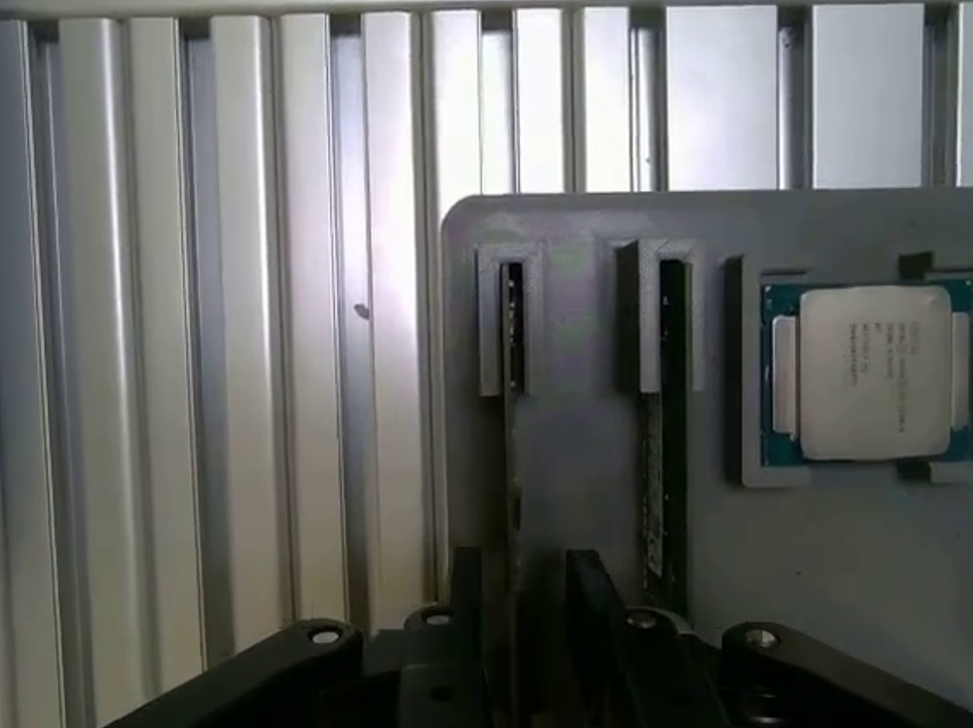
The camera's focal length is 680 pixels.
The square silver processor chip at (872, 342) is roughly 3.7 centimeters across.
